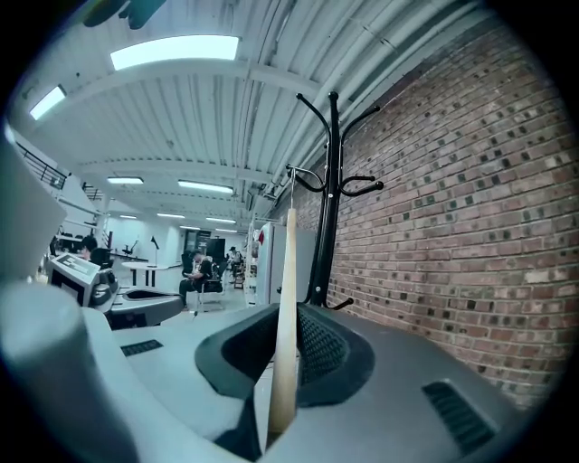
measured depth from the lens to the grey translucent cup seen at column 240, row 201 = No grey translucent cup visible
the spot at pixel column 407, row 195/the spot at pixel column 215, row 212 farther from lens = The spot at pixel column 215, row 212
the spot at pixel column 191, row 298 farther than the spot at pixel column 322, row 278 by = 210.8 cm
